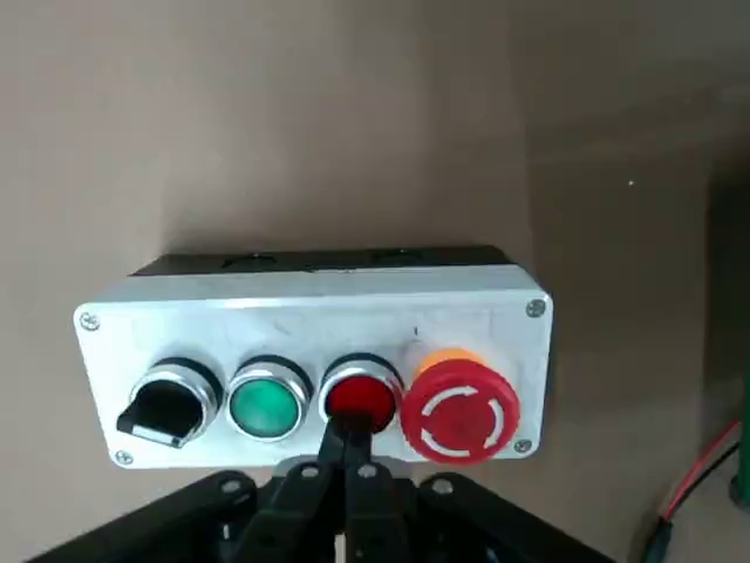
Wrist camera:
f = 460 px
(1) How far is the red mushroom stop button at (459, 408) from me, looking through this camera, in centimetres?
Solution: about 14.5 centimetres
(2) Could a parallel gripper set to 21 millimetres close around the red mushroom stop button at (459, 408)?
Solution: no
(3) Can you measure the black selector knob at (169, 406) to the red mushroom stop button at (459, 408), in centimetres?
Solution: about 9.8 centimetres
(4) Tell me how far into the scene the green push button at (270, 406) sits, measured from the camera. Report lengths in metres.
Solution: about 0.158 metres
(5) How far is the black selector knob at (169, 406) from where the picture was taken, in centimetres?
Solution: about 15.4 centimetres
